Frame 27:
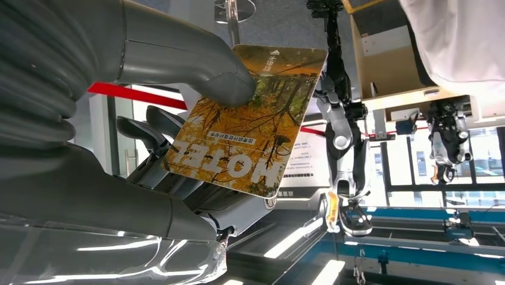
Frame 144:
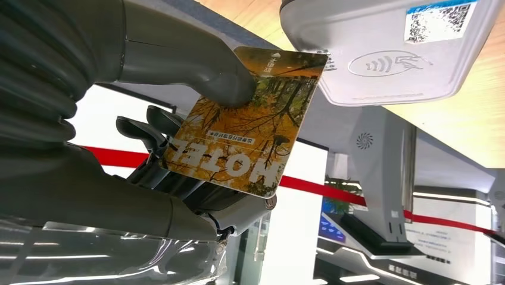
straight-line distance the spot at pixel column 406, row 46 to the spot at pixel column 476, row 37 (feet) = 0.1
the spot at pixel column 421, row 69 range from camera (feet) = 0.5
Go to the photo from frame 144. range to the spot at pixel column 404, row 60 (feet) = 0.5
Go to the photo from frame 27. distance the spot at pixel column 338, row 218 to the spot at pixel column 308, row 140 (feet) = 19.9
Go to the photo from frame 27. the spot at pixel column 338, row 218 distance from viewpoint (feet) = 6.0
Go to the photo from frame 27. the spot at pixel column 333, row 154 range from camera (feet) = 5.3
